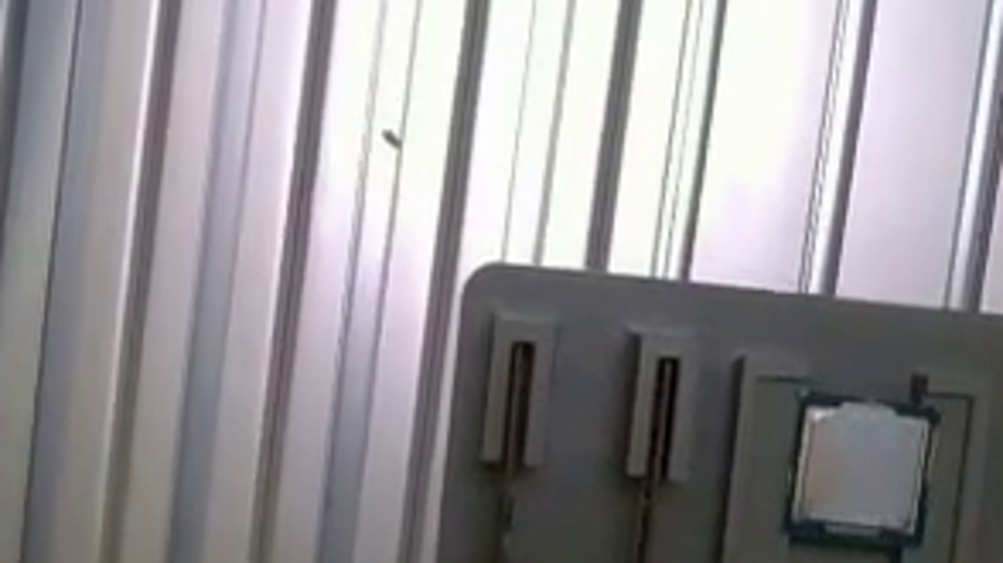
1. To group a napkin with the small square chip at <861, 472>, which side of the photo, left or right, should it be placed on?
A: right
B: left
A
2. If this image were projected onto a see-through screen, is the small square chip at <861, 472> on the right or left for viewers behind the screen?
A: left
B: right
A
